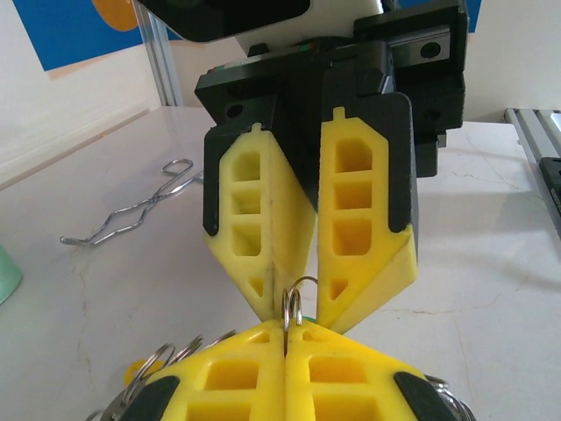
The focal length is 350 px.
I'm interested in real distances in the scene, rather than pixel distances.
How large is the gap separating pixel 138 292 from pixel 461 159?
0.435 meters

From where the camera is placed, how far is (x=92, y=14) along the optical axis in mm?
643

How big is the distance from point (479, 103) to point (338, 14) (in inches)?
24.59

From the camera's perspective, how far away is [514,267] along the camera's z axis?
0.989 ft

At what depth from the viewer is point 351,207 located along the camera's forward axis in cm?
10.3

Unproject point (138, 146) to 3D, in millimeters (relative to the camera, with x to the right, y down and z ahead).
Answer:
(-252, -113, 605)

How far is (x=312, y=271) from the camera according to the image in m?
0.319

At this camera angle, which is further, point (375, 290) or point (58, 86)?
point (58, 86)

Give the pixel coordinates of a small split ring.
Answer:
[294,303]

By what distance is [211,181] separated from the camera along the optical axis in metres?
0.115

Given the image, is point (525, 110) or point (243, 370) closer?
point (243, 370)

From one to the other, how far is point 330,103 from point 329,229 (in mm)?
38

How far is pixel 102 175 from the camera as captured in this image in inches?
20.37

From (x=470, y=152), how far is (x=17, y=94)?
0.699 m

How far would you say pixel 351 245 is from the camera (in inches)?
3.99

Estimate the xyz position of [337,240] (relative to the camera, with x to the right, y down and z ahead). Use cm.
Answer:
(1.6, 0.9, 9.8)

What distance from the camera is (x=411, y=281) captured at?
102 mm

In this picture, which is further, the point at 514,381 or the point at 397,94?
the point at 514,381
